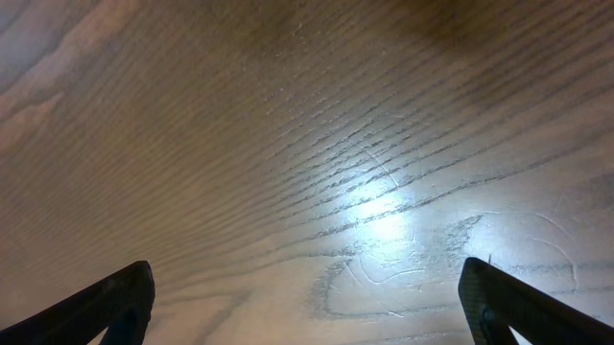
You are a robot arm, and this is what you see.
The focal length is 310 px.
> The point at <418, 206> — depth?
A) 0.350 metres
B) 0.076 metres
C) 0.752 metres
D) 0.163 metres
D
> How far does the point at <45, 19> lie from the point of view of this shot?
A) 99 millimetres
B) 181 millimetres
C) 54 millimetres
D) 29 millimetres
B
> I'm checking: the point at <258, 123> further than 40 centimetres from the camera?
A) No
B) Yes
A
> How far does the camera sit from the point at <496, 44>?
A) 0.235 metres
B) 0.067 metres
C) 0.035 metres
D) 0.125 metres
D
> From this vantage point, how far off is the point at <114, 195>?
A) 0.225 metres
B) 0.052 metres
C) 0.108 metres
A
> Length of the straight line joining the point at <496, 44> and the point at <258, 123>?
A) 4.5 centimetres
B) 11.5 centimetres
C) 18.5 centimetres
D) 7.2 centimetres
B
